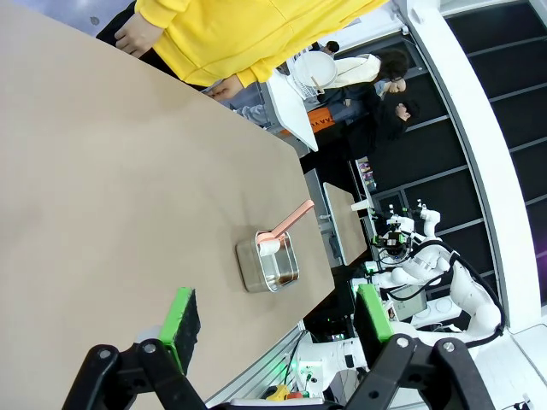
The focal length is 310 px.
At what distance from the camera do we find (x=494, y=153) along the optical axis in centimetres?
342.4

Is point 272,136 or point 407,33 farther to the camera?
point 407,33

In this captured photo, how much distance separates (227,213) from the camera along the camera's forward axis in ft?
2.063

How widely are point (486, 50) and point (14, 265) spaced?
200.69 inches

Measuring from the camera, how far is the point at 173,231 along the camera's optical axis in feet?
1.532

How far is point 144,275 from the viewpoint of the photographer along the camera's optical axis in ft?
1.272

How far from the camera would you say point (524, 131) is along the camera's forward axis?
321.5 cm

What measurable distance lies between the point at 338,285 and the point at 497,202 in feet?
10.038

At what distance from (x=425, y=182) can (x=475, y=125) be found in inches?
43.24

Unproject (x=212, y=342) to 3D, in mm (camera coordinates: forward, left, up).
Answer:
(463, 97, -214)

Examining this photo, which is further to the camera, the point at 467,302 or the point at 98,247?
the point at 467,302

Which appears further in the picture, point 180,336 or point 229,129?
point 229,129

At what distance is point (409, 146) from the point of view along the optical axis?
4.004 m

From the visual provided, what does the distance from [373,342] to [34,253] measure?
319 mm

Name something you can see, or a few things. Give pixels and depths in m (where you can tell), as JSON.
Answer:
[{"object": "pan", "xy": [269, 266]}, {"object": "table", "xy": [103, 171], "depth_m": 0.372}]

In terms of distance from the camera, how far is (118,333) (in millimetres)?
318

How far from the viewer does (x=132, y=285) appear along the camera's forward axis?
0.363 meters

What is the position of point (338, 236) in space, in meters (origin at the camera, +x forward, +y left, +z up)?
(2.074, -0.449, -0.179)
